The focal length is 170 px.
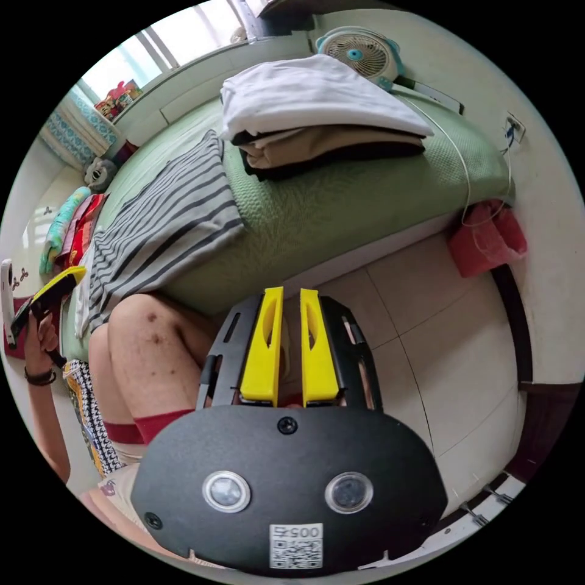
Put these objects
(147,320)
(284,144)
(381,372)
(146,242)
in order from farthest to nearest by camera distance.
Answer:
(381,372), (146,242), (147,320), (284,144)

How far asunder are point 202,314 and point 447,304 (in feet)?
3.225

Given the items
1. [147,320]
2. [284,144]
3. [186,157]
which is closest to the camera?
[284,144]

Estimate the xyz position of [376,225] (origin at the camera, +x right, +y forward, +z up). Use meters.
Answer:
(0.149, 0.276, 0.127)

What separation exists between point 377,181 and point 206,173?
1.072 ft

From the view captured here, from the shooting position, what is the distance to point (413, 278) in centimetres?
68.1

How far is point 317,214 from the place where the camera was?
25.4 cm

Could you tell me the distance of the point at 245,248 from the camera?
27.2cm

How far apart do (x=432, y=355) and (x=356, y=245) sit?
0.681 m

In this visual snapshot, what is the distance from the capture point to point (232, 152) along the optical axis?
296 millimetres

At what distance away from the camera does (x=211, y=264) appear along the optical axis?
0.914 ft

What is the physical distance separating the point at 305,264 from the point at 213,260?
172 mm

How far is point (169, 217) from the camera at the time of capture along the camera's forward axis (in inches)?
10.19

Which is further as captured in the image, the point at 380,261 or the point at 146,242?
the point at 380,261

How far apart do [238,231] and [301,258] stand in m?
0.121

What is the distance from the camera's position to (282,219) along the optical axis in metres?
0.253

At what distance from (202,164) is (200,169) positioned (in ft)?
0.057

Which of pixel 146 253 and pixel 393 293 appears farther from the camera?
pixel 393 293

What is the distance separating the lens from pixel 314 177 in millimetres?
236

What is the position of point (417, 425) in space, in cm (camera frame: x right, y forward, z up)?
(57.5, 52.7, -60.9)

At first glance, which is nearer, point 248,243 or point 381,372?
point 248,243

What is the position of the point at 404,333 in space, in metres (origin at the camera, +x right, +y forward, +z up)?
(0.479, 0.642, -0.169)

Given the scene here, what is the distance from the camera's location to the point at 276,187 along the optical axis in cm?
24.2
